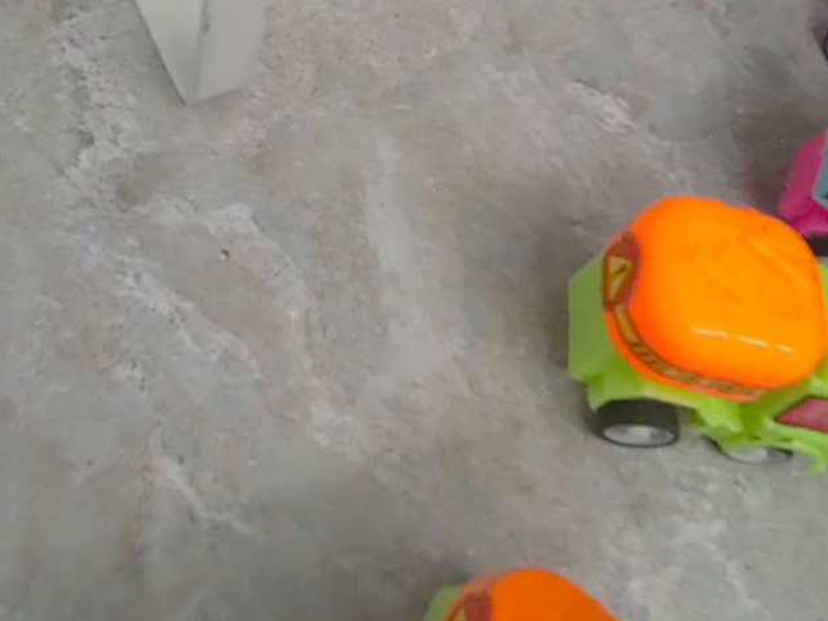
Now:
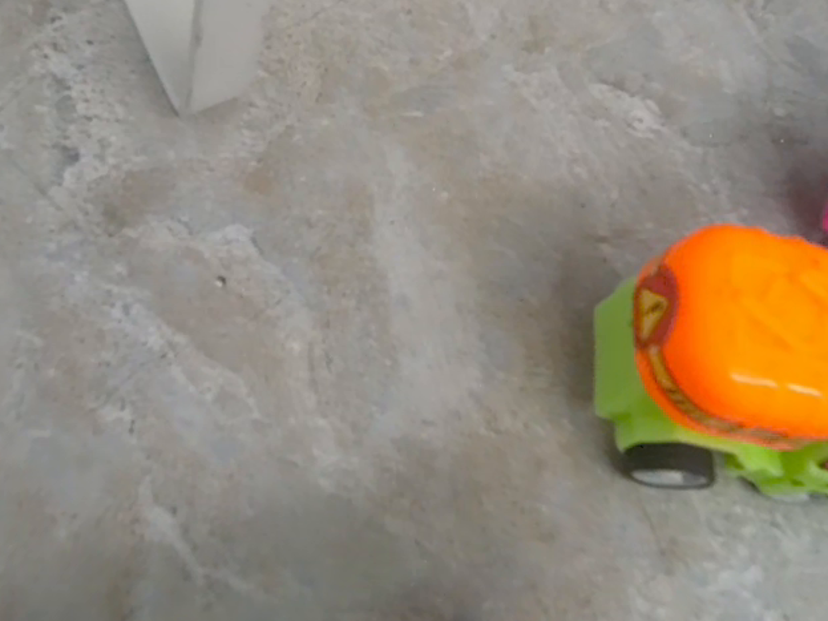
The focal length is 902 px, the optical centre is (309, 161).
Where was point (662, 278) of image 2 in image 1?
[627, 243]
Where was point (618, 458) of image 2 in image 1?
[591, 418]
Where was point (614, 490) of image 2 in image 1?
[588, 448]
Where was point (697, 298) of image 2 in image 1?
[657, 258]
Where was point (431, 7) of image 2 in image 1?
[417, 11]
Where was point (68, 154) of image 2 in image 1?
[84, 138]
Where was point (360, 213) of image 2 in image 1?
[353, 195]
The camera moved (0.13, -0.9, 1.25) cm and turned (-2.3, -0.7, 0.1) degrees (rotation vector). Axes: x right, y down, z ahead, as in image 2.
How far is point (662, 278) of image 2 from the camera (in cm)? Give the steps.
Match in image 1: (627, 243)
Lens distortion: small
Without the rotation = (627, 243) rotated by (2.3, 0.7, -0.1) degrees = (639, 206)
Parallax in y = 206 - 278 = -72 px
Pixels from centre = 206 - 161 = 45 px
Depth = (focal length * move down - pixels from centre * move ahead) / parallax = (902 * (-0.9) - 45 * 1.25) / (-72) = (-811.8 - 56.25) / (-72) = -868.05 / (-72) = 12.1 cm
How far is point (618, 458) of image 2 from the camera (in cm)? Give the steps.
Match in image 1: (591, 418)
Lens distortion: small, but non-square pixels can throw off triangulation
Depth: about 14.4 cm
